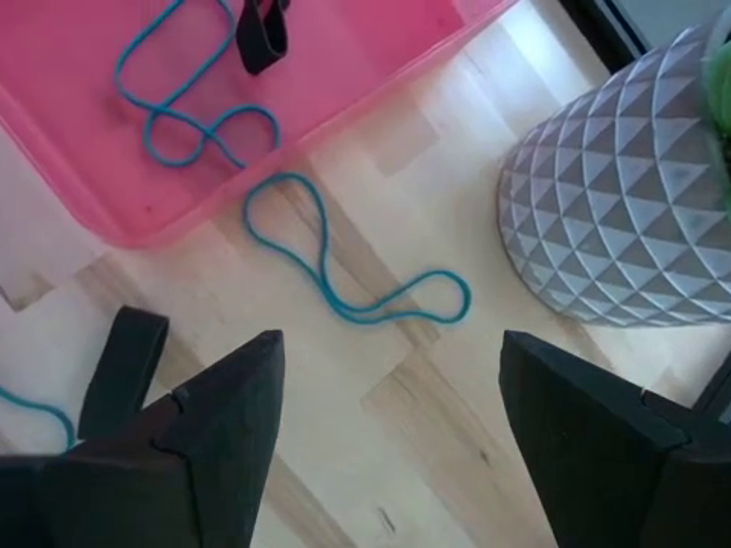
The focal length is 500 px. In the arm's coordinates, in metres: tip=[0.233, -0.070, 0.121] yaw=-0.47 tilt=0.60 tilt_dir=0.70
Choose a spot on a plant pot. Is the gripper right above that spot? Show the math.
Plant pot: pixel (626, 251)
Spot straight below the gripper: (304, 361)
Gap right in the image ≈ 0.124 m
Gap up in the image ≈ 0.046 m
Image right, in the arm's axes = (cos(yaw), sin(yaw)) = (cos(-0.47), sin(-0.47)) = (0.892, -0.453)
Image up, in the arm's axes = (-sin(yaw), cos(yaw)) = (0.453, 0.892)
Move = gap right × image right + gap up × image up = 0.124 × (0.892, -0.453) + 0.046 × (0.453, 0.892) = (0.131, -0.015) m
New position = tip + move = (0.233, -0.070) + (0.131, -0.015) = (0.364, -0.085) m
Length of the move = √(0.131² + (-0.015)²) = 0.132 m
Lined up (within 0.02 m)? 0.132 ≥ 0.02, so no
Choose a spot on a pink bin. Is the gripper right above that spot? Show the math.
Pink bin: pixel (31, 47)
Spot straight below the gripper: (304, 361)
Gap right in the image ≈ -0.131 m
Gap up in the image ≈ 0.140 m
Image right, in the arm's axes = (cos(yaw), sin(yaw)) = (cos(-0.47), sin(-0.47)) = (0.892, -0.453)
Image up, in the arm's axes = (-sin(yaw), cos(yaw)) = (0.453, 0.892)
Move = gap right × image right + gap up × image up = -0.131 × (0.892, -0.453) + 0.140 × (0.453, 0.892) = (-0.053, 0.184) m
New position = tip + move = (0.233, -0.070) + (-0.053, 0.184) = (0.180, 0.114) m
Length of the move = √((-0.053)² + 0.184²) = 0.191 m
Lined up (within 0.02 m)? 0.191 ≥ 0.02, so no
